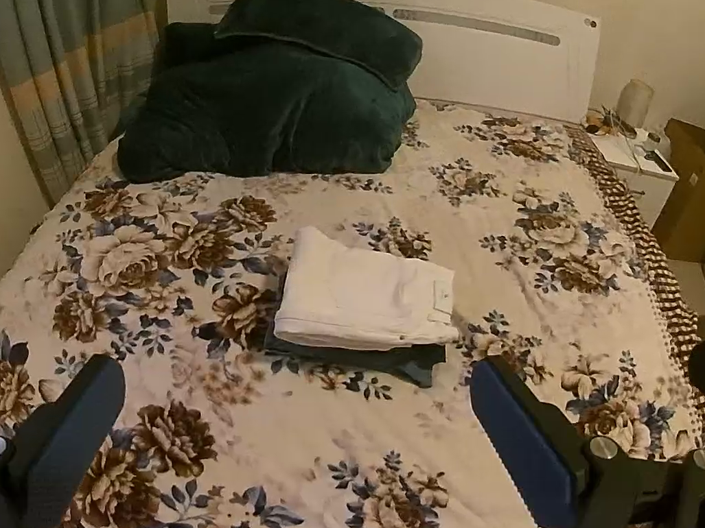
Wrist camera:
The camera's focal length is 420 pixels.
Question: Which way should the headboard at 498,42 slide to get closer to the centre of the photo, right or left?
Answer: left

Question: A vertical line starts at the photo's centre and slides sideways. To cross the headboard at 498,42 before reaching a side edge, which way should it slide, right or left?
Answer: right

